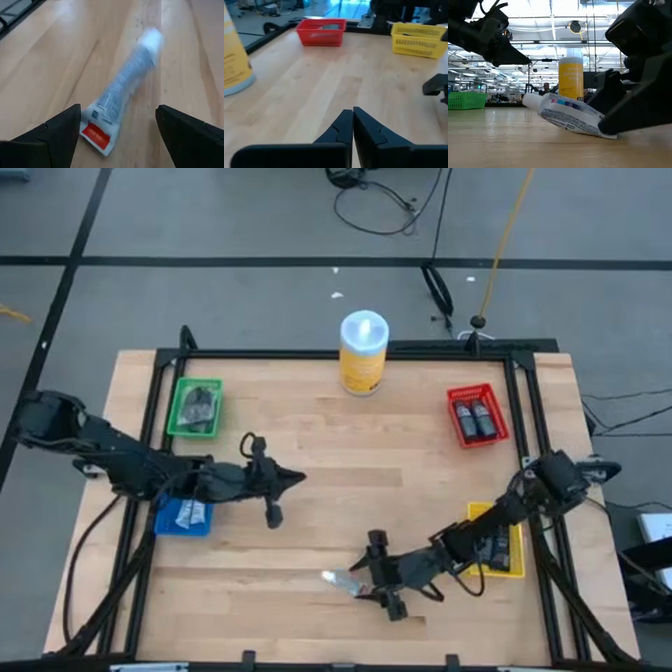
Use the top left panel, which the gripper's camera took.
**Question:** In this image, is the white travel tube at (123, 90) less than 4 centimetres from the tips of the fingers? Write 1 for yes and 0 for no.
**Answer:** 1

